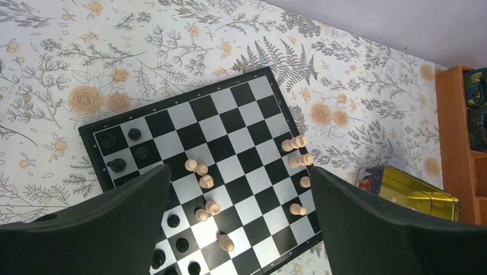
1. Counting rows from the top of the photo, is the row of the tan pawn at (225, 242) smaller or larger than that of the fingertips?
Larger
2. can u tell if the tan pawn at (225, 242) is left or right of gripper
Left
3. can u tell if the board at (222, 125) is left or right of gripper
Left
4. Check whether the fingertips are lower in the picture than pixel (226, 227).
No
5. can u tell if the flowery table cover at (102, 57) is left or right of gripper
Left
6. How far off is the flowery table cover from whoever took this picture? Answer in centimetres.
34.0 cm
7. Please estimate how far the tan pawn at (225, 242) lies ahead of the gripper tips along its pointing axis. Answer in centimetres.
1.8 cm
